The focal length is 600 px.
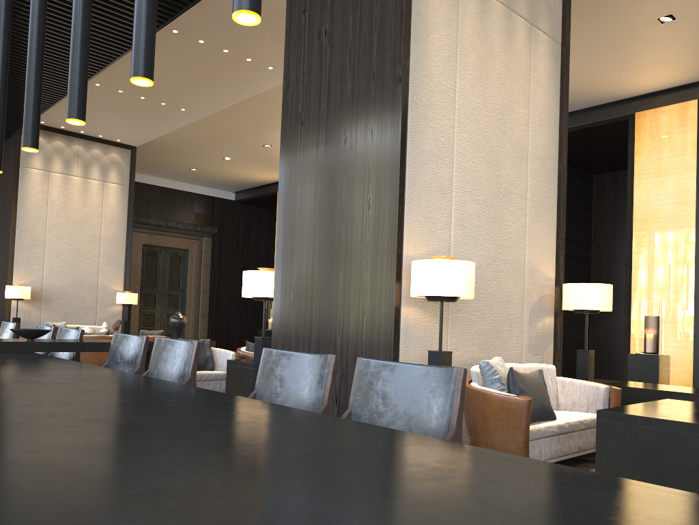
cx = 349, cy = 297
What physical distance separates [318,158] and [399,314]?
1.34 metres

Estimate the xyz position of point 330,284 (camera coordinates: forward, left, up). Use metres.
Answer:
(4.15, 0.13, 0.10)

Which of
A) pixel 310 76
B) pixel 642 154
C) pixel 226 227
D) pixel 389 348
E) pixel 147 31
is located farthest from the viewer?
pixel 226 227

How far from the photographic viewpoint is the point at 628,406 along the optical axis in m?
3.51

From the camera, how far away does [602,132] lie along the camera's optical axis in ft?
31.8

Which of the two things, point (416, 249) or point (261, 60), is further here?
point (261, 60)

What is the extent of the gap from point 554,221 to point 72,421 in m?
4.51

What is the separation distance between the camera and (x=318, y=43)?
439 centimetres

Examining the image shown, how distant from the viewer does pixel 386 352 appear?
373 centimetres

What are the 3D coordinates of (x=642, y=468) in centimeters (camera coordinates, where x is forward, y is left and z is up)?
(311, -150, -87)

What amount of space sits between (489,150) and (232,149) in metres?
8.95

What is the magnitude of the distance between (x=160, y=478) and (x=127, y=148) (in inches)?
469

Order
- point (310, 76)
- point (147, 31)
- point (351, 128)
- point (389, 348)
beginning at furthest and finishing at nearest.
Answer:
point (310, 76) > point (351, 128) > point (389, 348) > point (147, 31)

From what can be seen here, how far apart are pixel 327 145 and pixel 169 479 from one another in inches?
142

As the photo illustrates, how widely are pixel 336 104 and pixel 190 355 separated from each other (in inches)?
85.1

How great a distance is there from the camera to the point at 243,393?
5798mm

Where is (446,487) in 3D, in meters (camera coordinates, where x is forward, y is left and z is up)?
(0.93, -0.15, -0.29)

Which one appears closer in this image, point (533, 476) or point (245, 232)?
point (533, 476)

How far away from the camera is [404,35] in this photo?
3.77m

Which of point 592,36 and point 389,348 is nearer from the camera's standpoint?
point 389,348

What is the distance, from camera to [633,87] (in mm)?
8527

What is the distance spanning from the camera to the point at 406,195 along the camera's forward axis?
3821mm

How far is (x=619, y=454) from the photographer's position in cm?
319
